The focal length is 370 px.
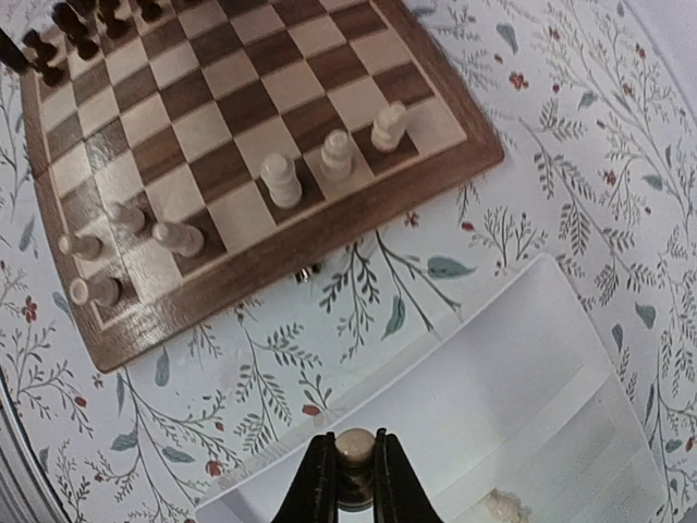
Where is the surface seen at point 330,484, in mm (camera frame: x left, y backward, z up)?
(4, -68, -47)

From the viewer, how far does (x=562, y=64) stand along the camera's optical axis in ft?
0.827

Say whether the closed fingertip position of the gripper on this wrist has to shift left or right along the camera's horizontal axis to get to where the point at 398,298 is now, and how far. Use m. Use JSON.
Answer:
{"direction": "right", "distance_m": 0.028}

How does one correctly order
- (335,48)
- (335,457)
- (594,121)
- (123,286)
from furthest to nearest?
(594,121) → (335,48) → (123,286) → (335,457)

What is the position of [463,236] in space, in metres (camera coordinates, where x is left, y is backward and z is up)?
(-0.073, -0.231, 0.014)

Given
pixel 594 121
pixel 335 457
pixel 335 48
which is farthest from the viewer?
pixel 594 121

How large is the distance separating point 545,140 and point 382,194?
14.4 cm

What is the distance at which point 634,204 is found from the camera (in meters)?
0.245

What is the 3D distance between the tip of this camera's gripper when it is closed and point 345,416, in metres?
0.128

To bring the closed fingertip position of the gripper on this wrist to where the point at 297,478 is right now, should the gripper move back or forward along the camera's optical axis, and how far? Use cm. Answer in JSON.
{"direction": "back", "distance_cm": 2.3}

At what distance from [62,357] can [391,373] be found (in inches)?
9.12

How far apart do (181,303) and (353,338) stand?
10.3cm

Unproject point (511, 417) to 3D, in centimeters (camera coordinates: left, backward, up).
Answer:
(-11.0, -22.1, -10.8)

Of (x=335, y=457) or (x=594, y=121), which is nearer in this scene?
(x=335, y=457)

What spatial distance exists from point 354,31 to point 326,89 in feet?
0.167

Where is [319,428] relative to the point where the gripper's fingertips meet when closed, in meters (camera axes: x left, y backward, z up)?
(0.020, -0.121, -0.053)

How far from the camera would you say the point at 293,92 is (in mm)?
206

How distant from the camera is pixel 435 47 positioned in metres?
0.216

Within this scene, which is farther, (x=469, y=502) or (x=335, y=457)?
(x=469, y=502)

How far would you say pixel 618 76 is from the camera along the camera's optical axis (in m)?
0.257

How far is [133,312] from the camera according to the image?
0.620 feet

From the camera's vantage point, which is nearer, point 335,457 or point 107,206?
point 335,457

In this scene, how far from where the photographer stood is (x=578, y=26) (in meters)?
0.259

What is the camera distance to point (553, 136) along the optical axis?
0.244 m

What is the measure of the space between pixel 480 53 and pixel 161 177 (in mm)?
244

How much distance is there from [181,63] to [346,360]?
8.57 inches

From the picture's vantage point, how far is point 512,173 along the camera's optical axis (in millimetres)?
238
